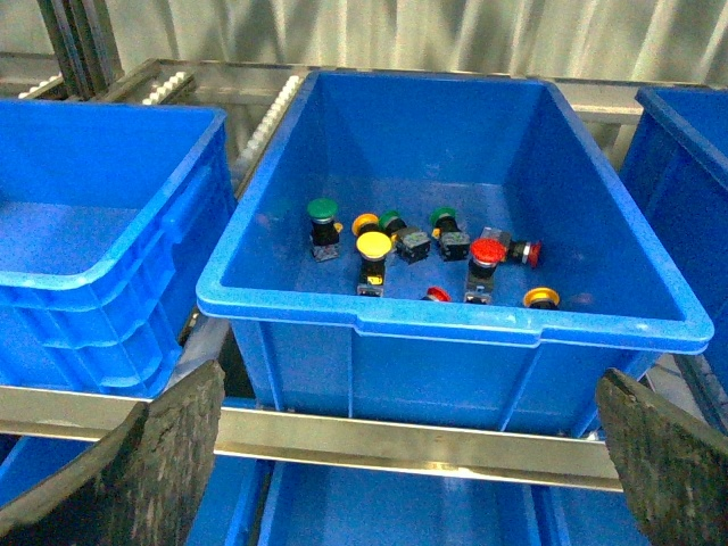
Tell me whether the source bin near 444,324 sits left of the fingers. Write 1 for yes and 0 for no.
0

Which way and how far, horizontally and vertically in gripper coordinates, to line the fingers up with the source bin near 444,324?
right: 0.046 m, then down: 0.108 m

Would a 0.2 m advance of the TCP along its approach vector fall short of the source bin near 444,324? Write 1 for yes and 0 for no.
0

